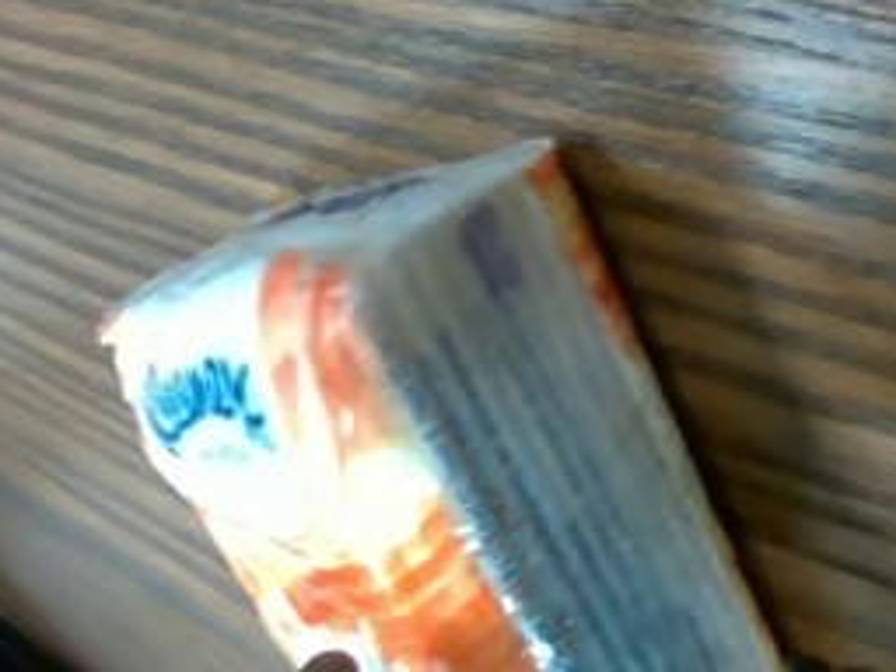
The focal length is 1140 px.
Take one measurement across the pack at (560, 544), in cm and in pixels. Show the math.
Actual span ≈ 4.2 cm
Edge pixels: (304, 657), (702, 483)
Span in pixels = √((702 - 304)² + (657 - 483)²) = 434 px
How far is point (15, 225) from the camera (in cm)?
17.8
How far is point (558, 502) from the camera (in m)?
0.09
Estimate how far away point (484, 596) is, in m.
0.09
